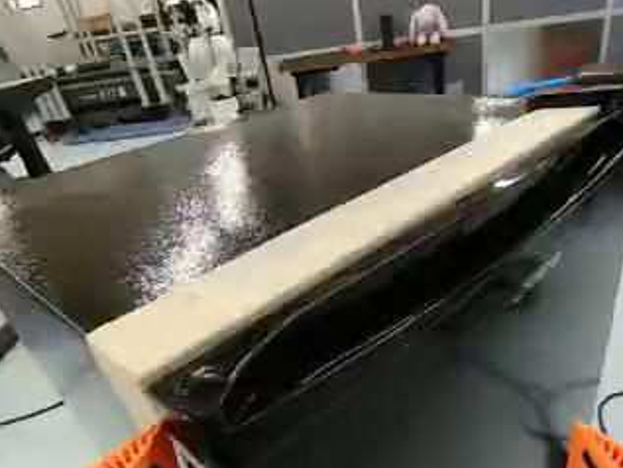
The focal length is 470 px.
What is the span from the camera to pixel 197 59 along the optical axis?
2.858 m

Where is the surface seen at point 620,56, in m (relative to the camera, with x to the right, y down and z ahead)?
(2.213, -1.272, 3.387)

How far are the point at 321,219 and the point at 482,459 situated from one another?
0.682ft

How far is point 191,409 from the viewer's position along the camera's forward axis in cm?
15.6

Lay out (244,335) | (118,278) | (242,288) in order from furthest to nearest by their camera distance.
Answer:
(118,278) > (242,288) > (244,335)

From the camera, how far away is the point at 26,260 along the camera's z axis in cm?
29.7

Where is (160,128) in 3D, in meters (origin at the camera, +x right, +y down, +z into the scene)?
(-1.528, -1.024, 5.481)

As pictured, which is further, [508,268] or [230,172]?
[230,172]

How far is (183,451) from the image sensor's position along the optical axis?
6.58 inches

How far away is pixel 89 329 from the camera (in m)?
0.207

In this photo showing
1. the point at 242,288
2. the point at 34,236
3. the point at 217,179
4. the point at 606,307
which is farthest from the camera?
the point at 606,307

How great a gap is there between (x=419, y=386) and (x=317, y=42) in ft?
11.051

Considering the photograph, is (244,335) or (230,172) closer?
(244,335)

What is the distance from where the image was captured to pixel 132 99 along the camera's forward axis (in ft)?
19.020

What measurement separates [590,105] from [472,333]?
27.8cm

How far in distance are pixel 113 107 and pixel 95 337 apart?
611.6 cm

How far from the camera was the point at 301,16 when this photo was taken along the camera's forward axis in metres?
3.280

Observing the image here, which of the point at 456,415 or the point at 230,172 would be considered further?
the point at 230,172

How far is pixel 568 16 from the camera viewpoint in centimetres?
334.6

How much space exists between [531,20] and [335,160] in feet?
11.855

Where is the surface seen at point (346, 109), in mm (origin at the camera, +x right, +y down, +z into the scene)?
(43, -134, 563)

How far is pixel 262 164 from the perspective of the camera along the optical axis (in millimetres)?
402

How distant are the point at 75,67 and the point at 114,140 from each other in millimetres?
877
